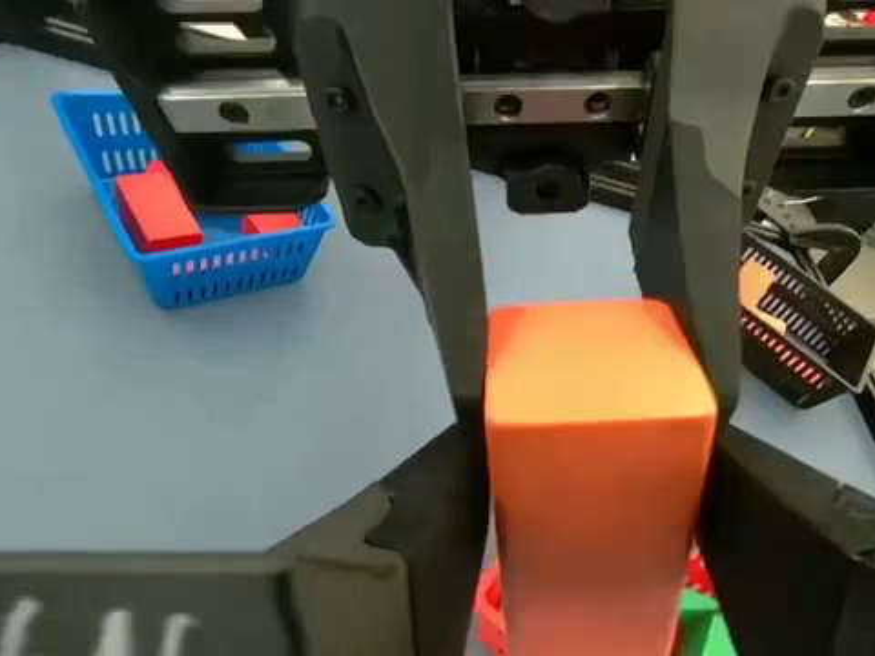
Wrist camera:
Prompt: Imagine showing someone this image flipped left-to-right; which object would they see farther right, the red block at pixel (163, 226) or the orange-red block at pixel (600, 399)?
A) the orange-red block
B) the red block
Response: B)

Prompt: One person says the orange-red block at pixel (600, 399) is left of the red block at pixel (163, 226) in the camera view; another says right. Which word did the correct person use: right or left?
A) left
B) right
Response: B)

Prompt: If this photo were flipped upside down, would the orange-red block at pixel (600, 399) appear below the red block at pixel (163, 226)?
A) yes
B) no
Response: B)

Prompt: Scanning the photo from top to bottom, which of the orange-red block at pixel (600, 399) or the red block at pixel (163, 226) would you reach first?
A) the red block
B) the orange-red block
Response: A)

